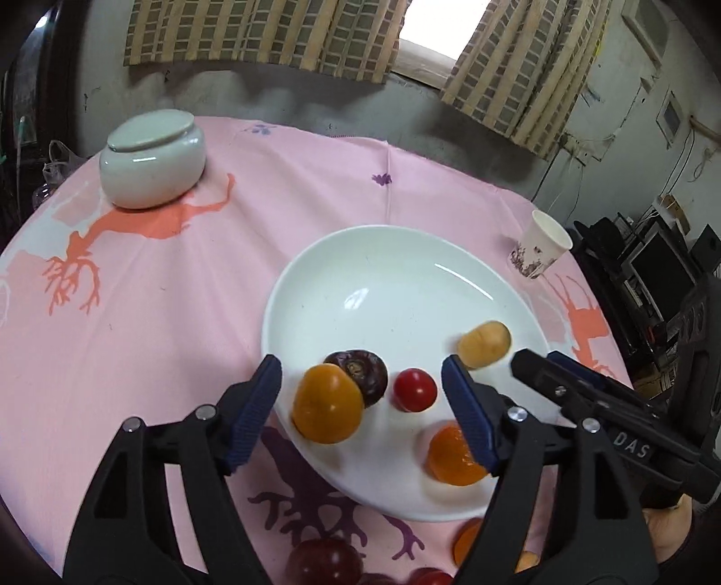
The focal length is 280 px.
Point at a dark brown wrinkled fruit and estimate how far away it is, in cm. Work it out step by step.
Pixel: (364, 366)
Opposite edges: (344, 351), (383, 394)
Span in pixels = sqrt((383 - 344)^2 + (394 - 351)^2) = 58 px
True span: about 3.7 cm
Distance = focal length * true span / span in pixels = 280 * 3.7 / 58 = 17.9 cm
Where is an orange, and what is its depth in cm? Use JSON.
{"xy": [449, 461], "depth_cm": 13.1}
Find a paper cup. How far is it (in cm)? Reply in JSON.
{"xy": [544, 242], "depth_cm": 28.4}
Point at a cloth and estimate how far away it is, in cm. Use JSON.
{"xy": [126, 313], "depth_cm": 15.4}
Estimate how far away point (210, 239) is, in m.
0.225
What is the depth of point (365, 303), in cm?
23.0
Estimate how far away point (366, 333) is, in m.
0.212
